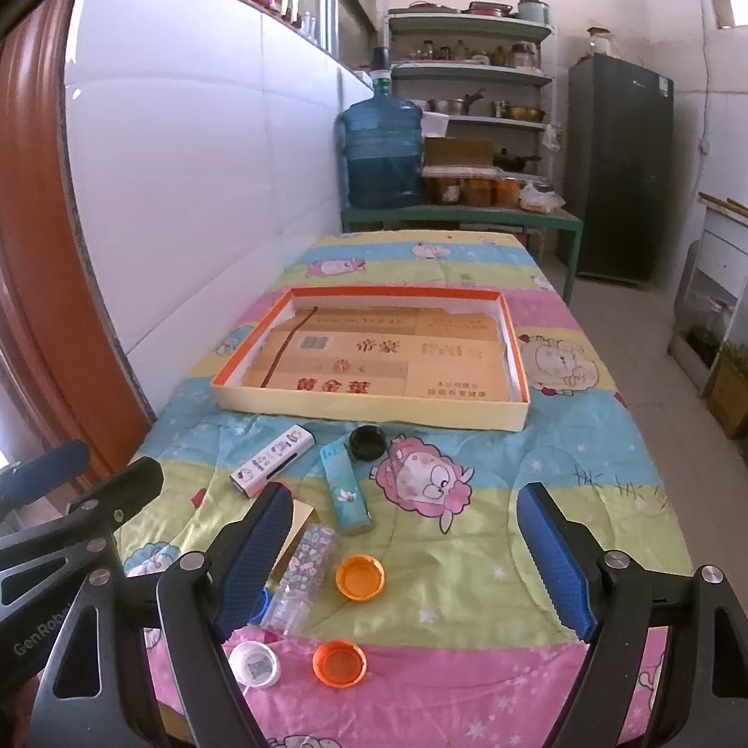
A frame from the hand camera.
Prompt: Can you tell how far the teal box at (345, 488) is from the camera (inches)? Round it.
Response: approximately 10 in

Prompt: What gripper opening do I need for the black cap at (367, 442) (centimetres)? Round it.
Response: approximately 3 cm

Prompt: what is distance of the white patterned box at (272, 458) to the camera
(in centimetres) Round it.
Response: approximately 28 cm

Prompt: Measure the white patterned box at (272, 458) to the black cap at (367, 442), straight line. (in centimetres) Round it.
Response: approximately 8 cm

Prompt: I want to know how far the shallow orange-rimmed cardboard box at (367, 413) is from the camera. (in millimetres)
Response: approximately 308 mm

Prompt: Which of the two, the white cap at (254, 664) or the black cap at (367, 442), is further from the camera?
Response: the black cap

